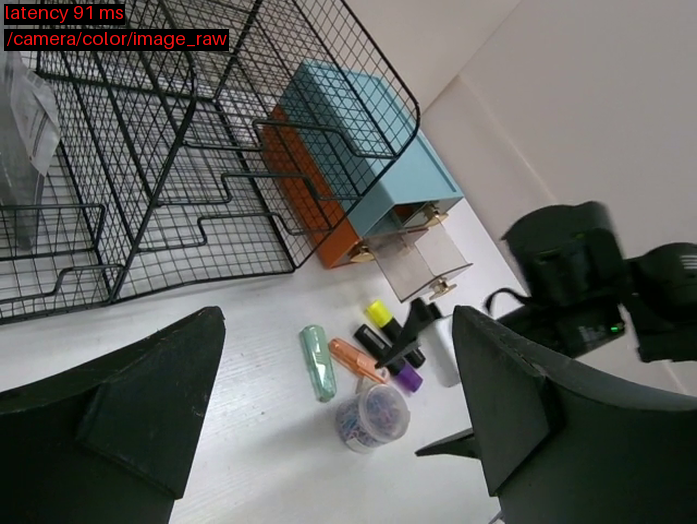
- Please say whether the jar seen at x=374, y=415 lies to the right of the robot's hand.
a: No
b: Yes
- b
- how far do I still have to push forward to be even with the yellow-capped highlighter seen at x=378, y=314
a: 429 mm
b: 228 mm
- b
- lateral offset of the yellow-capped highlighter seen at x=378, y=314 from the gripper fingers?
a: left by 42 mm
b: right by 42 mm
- b
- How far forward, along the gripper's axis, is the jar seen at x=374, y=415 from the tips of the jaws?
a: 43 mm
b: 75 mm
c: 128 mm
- b
